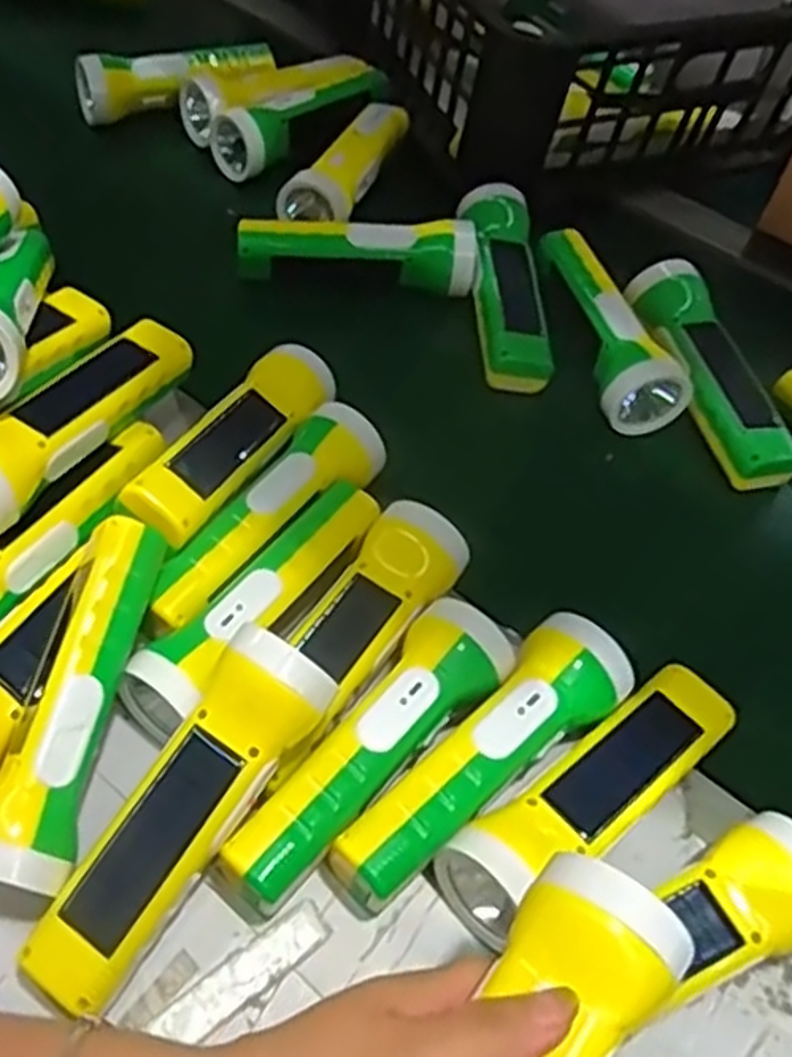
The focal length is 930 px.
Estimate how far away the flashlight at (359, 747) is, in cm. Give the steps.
Endpoints: (491, 620), (231, 882)
Real size ≈ 17.4 cm
Size in pixels = sqrt((491 - 231)^2 + (882 - 620)^2) = 369 px
Distance = focal length * real size / size in pixels = 930 * 17.4 / 369 = 43.9 cm
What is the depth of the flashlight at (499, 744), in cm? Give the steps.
Endpoints: (334, 879), (612, 636)
Real size ≈ 17.3 cm
Size in pixels = sqrt((612 - 334)^2 + (879 - 636)^2) = 369 px
Distance = focal length * real size / size in pixels = 930 * 17.3 / 369 = 43.6 cm
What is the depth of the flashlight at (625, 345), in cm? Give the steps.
Endpoints: (562, 229), (662, 429)
Real size ≈ 15.3 cm
Size in pixels = sqrt((662 - 562)^2 + (429 - 229)^2) = 224 px
Distance = focal length * real size / size in pixels = 930 * 15.3 / 224 = 63.5 cm
